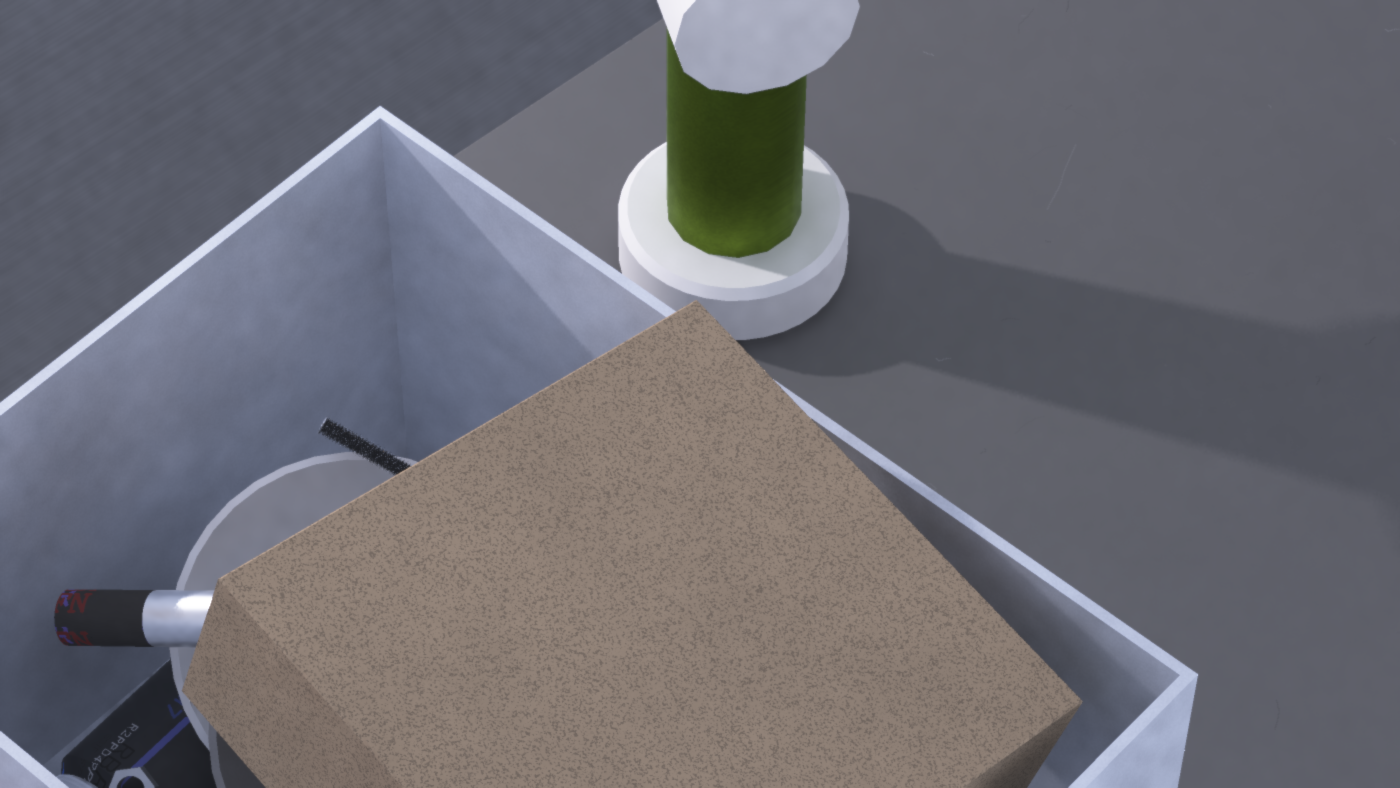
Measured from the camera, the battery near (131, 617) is five feet away.
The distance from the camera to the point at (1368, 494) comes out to six feet.
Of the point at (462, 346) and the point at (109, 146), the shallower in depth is the point at (462, 346).
